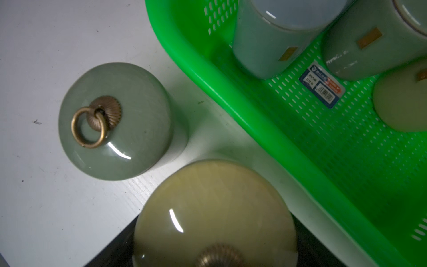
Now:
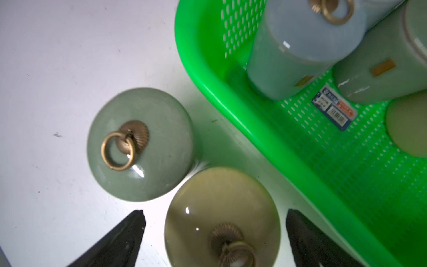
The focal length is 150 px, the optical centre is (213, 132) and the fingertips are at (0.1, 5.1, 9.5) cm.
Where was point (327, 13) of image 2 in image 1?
out of view
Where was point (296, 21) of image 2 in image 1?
out of view
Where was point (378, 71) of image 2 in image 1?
[365, 43]
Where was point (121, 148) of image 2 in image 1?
[93, 125]
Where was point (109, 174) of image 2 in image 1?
[82, 153]
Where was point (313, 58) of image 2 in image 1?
[296, 26]
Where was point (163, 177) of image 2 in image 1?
[140, 154]
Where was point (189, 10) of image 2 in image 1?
out of view
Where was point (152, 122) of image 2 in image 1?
[125, 97]
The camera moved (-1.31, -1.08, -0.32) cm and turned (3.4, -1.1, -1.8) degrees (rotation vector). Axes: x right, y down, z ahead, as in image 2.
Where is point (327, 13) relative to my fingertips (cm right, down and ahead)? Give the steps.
Match in image 1: out of view, so can't triangulate
Estimated depth ≈ 10.4 cm
Right of the camera ≈ 8.0 cm
Down from the camera ≈ -7.7 cm
Offset = (right, down, depth) - fingertips = (8.0, -7.7, 10.4) - (0.1, 5.1, 9.5) = (7.9, -12.8, 0.9) cm
Is that point where the fingertips would close? no
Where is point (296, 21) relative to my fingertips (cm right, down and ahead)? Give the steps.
Match in image 1: out of view, so can't triangulate
Estimated depth ≈ 11.0 cm
Right of the camera ≈ 6.1 cm
Down from the camera ≈ -7.6 cm
Offset = (right, down, depth) - fingertips = (6.1, -7.6, 11.0) - (0.1, 5.1, 9.5) = (6.0, -12.7, 1.5) cm
Is that point where the fingertips would close? no
